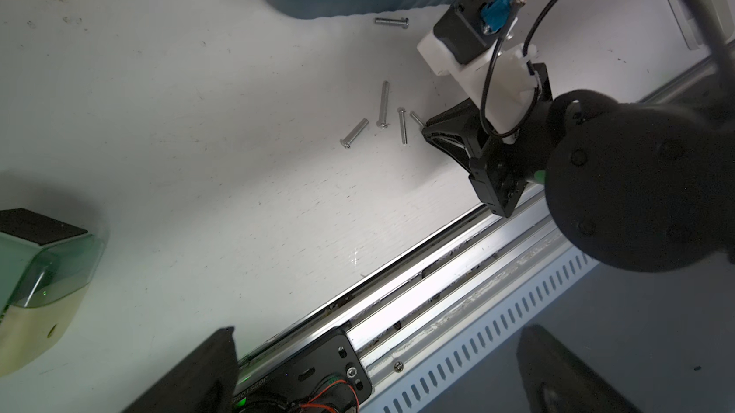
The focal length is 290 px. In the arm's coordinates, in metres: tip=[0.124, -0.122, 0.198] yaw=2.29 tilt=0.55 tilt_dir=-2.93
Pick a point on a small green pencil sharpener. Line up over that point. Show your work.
Small green pencil sharpener: at (33, 258)
Where the gripper would land: (325, 232)
Error right in the picture ≈ -0.178 m
Error up in the picture ≈ 0.004 m
Picture right, in the arm's axes = (cos(yaw), sin(yaw)) = (cos(2.29), sin(2.29)) = (-0.659, 0.752)
Picture up, in the arm's axes = (-sin(yaw), cos(yaw)) = (-0.752, -0.659)
Move = error right × picture right + error up × picture up = -0.178 × (-0.659, 0.752) + 0.004 × (-0.752, -0.659) = (0.114, -0.136) m
Target = tip + move = (0.124, -0.122) + (0.114, -0.136) = (0.238, -0.258) m
Length of the move = √(0.114² + (-0.136)²) = 0.177 m
Lined up before moving (within 0.02 m)? 0.177 ≥ 0.02, so no
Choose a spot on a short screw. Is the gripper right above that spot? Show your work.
Short screw: at (385, 21)
Where the gripper would land: (325, 232)
Error right in the picture ≈ 0.060 m
Error up in the picture ≈ 0.192 m
Picture right, in the arm's axes = (cos(yaw), sin(yaw)) = (cos(2.29), sin(2.29)) = (-0.659, 0.752)
Picture up, in the arm's axes = (-sin(yaw), cos(yaw)) = (-0.752, -0.659)
Move = error right × picture right + error up × picture up = 0.060 × (-0.659, 0.752) + 0.192 × (-0.752, -0.659) = (-0.184, -0.081) m
Target = tip + move = (0.124, -0.122) + (-0.184, -0.081) = (-0.060, -0.203) m
Length of the move = √((-0.184)² + (-0.081)²) = 0.201 m
Lined up (within 0.02 m)? 0.201 ≥ 0.02, so no
